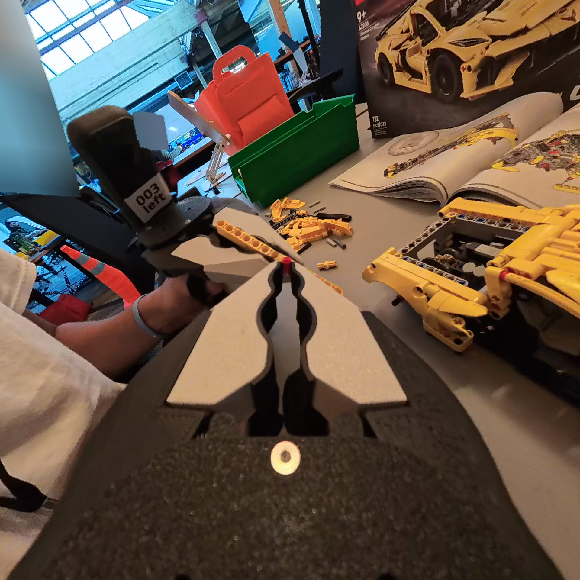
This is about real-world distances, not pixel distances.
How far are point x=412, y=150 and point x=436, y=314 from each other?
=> ~15.5 in
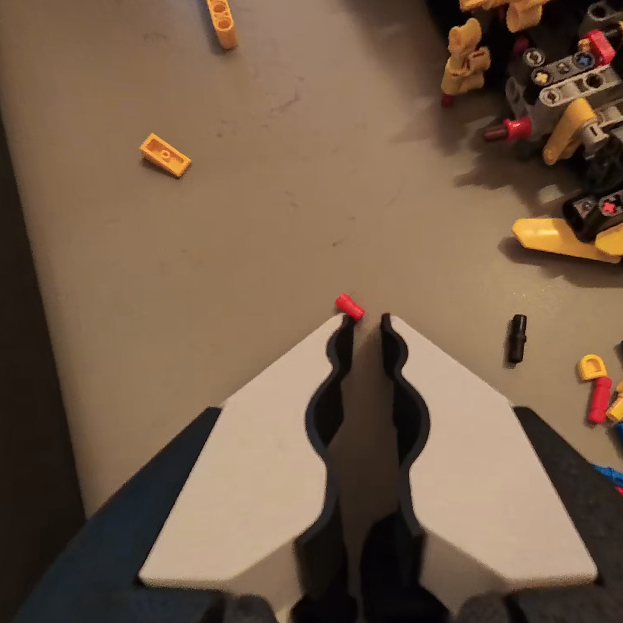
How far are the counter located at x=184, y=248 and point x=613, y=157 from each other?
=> ~5.8 in
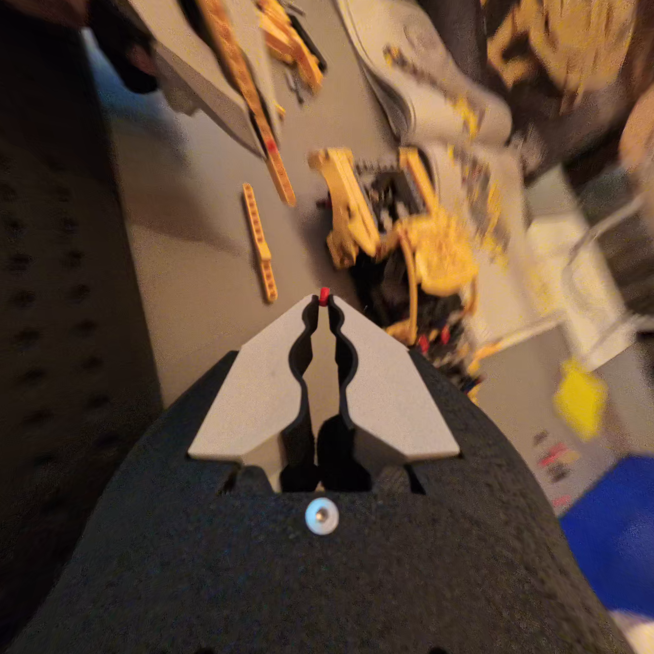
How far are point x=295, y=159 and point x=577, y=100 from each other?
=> ~14.8 in
